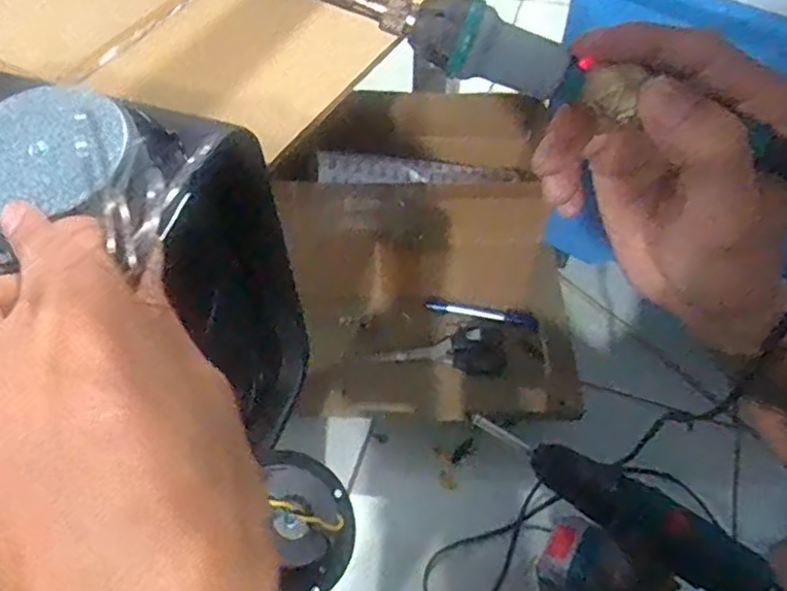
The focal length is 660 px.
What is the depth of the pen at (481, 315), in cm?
78.8
